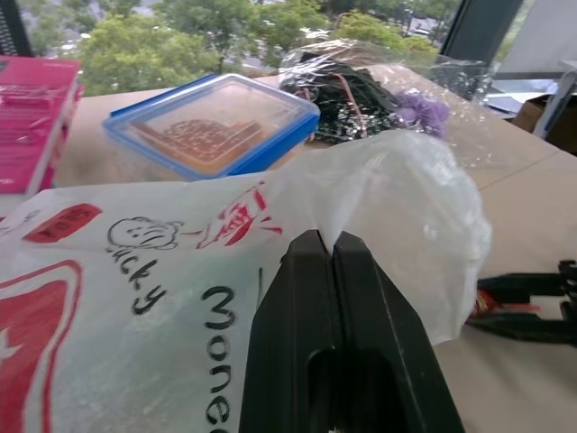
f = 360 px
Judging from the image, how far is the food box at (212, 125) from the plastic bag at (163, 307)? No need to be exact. 10 inches.
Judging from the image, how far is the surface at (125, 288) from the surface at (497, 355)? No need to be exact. 10 inches.
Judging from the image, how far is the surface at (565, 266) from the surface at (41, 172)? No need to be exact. 15 inches.
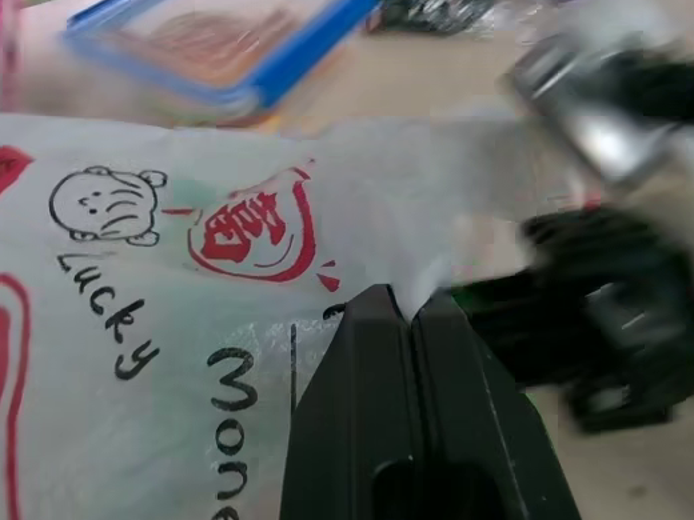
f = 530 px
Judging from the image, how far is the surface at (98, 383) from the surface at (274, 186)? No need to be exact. 3 inches.
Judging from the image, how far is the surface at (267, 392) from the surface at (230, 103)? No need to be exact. 8 inches.
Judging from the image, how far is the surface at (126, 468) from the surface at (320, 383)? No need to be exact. 2 inches.
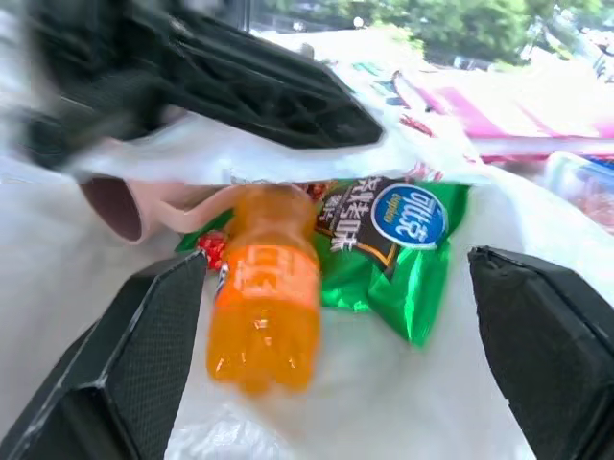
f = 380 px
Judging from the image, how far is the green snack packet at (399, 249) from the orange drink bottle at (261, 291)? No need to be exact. 3 inches.
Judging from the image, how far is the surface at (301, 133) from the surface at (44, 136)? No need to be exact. 3 inches.
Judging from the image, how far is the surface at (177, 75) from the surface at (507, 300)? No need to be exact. 4 inches.
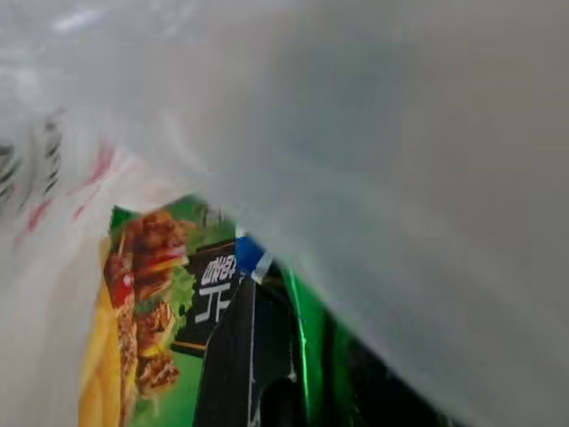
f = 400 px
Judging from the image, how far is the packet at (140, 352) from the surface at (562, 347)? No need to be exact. 5 inches.
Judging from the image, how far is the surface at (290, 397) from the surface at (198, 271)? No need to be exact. 3 inches.
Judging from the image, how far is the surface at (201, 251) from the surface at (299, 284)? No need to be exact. 2 inches.
